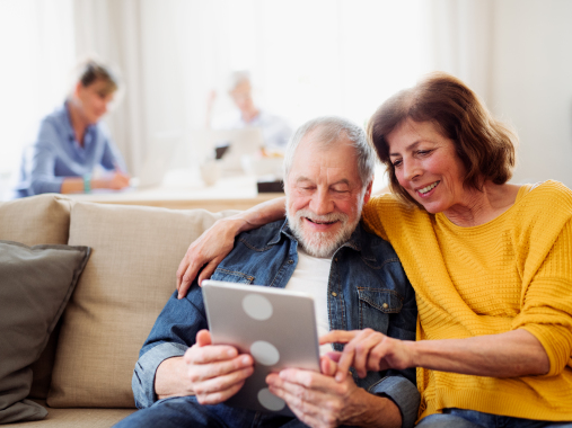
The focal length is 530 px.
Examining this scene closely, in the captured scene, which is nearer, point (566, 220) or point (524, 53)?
point (566, 220)

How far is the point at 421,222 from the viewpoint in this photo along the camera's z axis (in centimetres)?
140

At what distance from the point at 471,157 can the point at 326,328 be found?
556 millimetres

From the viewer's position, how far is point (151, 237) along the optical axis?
1.56 metres

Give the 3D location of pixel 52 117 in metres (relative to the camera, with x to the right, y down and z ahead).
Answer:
(-1.38, -0.57, 3.13)

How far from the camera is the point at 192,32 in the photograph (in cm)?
519

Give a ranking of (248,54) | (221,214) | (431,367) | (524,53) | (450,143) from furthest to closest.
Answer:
(248,54) > (524,53) > (221,214) > (450,143) > (431,367)

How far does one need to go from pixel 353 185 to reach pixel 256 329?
59 cm

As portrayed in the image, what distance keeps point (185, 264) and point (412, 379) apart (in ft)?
2.10

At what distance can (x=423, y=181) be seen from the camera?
133 cm

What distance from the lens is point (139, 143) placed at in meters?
5.39

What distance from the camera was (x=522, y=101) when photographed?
14.1 feet

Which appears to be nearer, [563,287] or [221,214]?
[563,287]

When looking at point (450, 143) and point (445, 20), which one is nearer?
point (450, 143)

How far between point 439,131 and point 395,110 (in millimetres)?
120

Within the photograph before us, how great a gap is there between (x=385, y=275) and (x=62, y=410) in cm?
94

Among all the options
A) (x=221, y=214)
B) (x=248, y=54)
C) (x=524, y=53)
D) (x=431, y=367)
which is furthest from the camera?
(x=248, y=54)

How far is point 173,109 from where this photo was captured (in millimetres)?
5317

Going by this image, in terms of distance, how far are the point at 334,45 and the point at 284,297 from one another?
4.42 meters

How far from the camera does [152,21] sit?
524 centimetres

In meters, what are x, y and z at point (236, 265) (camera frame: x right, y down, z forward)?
(-0.13, 0.14, 1.42)

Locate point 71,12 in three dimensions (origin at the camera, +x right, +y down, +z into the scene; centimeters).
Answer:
(-199, -187, 493)

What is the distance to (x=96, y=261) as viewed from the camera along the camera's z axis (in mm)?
1548
